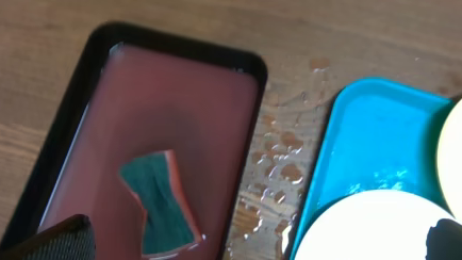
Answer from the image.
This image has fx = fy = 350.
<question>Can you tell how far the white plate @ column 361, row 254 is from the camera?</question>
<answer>Its depth is about 33.1 centimetres.</answer>
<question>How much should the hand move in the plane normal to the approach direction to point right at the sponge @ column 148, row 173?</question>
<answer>Move the gripper 10.5 centimetres to the left and 11.9 centimetres down.</answer>
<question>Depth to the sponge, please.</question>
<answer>32.0 centimetres.</answer>
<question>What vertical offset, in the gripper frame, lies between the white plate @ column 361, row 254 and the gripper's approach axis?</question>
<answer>It's 19.6 centimetres down.</answer>
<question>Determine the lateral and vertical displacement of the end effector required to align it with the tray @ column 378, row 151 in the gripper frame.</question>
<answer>The in-plane displacement from the gripper axis to the tray @ column 378, row 151 amounts to 12.4 centimetres to the right and 12.7 centimetres down.</answer>
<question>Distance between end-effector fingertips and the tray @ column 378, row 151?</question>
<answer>Close to 29.8 centimetres.</answer>
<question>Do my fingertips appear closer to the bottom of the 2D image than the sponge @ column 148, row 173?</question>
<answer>Yes.</answer>
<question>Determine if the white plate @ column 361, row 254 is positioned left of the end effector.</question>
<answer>No.</answer>
